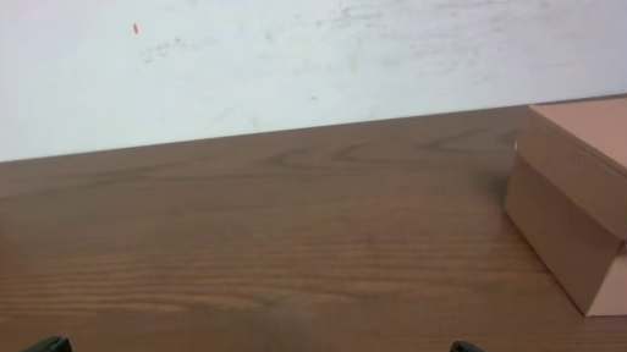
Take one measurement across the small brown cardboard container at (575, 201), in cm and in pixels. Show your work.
Physical span ≈ 15.0 cm
Edges: (575, 103), (575, 302)
Span in pixels = 302 - 103 = 199 px
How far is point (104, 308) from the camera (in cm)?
33.2
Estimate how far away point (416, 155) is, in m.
0.469
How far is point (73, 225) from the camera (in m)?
0.452
